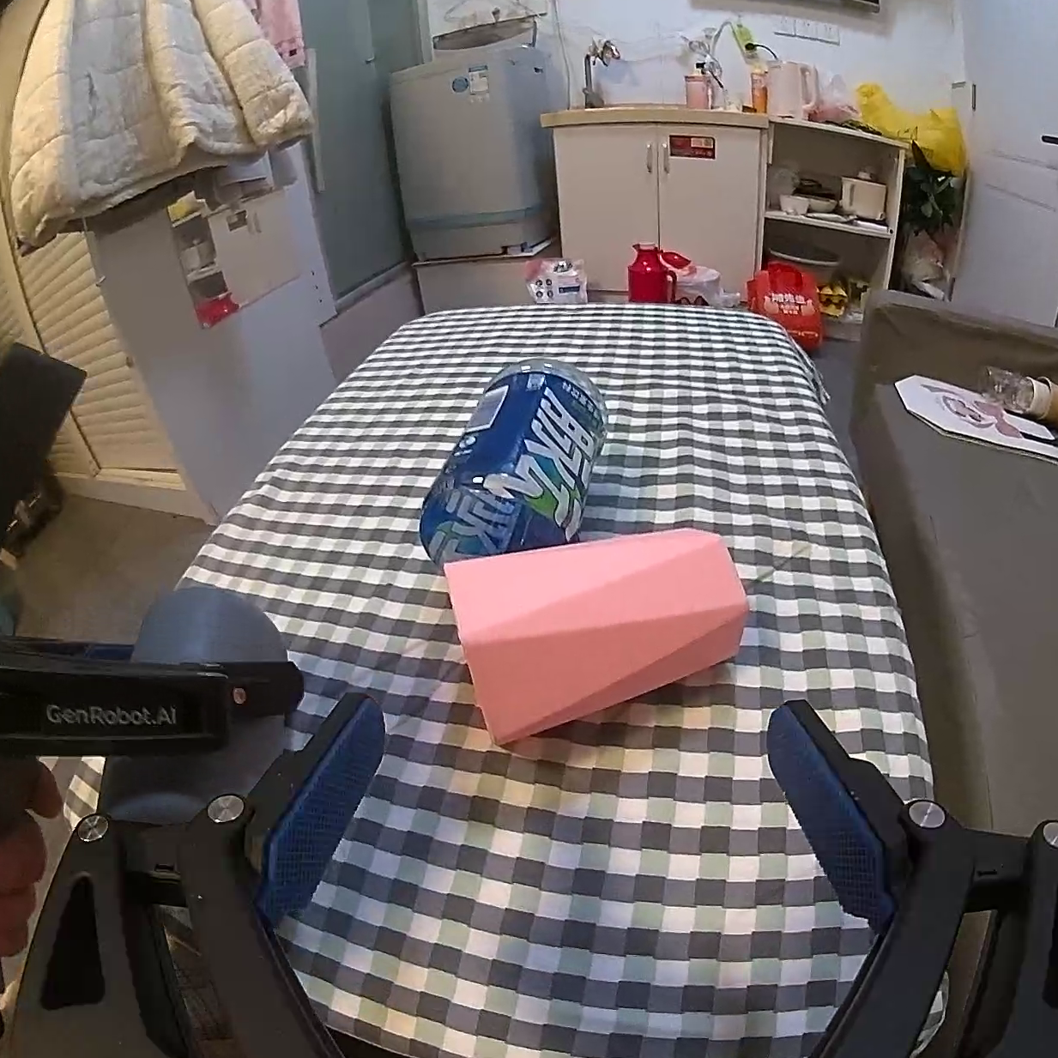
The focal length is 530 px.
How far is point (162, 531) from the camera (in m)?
1.128
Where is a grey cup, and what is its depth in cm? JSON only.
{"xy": [206, 630], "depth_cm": 15.1}
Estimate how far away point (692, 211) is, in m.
1.474
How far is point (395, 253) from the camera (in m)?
1.686
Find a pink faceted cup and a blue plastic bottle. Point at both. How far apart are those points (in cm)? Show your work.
Pink faceted cup: pixel (596, 630), depth: about 15.9 cm
Blue plastic bottle: pixel (517, 468), depth: about 19.8 cm
Difference in the image plane: about 6.2 cm
Depth difference = 19.8 - 15.9 = 3.9 cm
Distance = sqrt(difference in the image plane^2 + depth difference^2) = sqrt(6.2^2 + 3.9^2) = 7.3 cm
